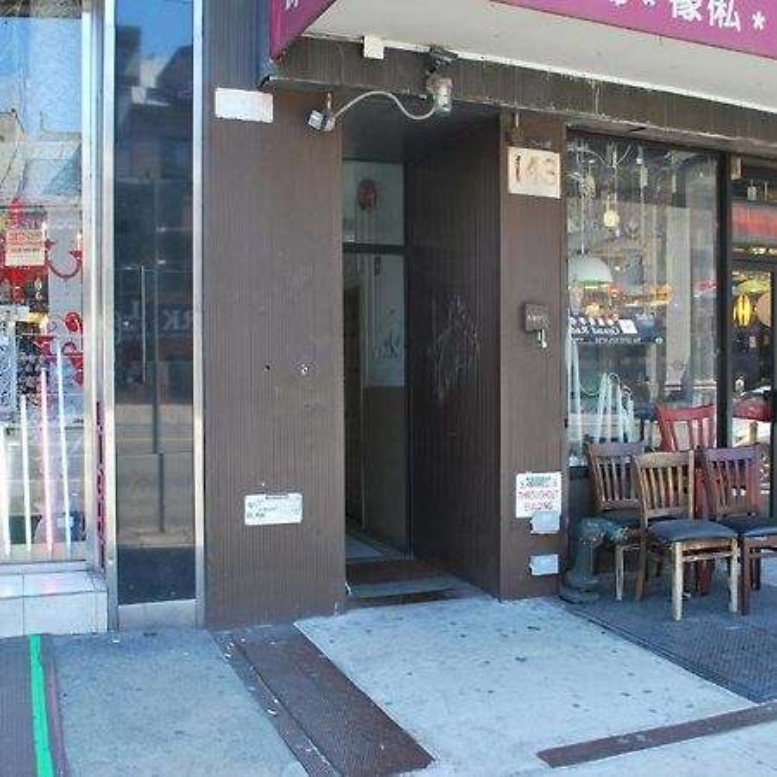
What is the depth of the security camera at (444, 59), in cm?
503.9
